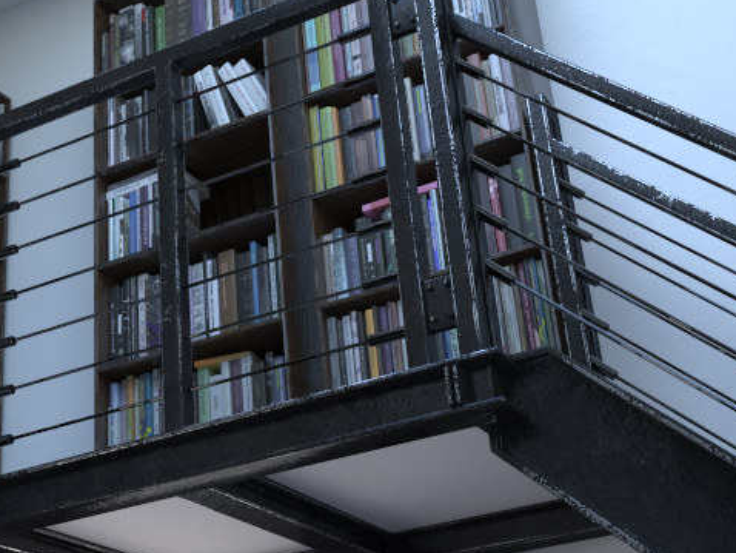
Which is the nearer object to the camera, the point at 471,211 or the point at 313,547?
the point at 471,211

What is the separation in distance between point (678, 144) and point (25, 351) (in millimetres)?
1930

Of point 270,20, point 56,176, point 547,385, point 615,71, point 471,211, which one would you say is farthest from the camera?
point 56,176

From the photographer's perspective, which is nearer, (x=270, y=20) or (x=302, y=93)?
(x=270, y=20)

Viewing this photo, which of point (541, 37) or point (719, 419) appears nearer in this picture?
point (719, 419)

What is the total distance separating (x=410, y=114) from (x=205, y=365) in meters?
0.78

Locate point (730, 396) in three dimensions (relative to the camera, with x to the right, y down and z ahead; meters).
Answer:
(0.77, 0.25, 2.96)

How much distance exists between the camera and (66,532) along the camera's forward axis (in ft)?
9.46

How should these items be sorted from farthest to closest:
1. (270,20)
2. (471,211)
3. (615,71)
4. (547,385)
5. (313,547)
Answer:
(615,71), (313,547), (270,20), (471,211), (547,385)

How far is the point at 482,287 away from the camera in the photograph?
232 centimetres

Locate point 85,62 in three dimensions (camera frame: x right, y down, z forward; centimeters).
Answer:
(-89, -67, 423)

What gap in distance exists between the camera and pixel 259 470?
234 centimetres

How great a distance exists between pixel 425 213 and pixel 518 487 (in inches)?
26.7

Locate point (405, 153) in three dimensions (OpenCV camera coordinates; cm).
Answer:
(7, -22, 241)

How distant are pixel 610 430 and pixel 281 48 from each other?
1776 mm

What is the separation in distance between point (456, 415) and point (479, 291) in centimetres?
22

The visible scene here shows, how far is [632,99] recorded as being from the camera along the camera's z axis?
91.2 inches

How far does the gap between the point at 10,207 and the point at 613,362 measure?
1371 mm

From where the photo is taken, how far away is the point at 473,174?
242cm

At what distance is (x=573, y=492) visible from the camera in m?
2.14

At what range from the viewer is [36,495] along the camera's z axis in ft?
8.29

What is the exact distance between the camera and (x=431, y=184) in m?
3.17

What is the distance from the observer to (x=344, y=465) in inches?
103
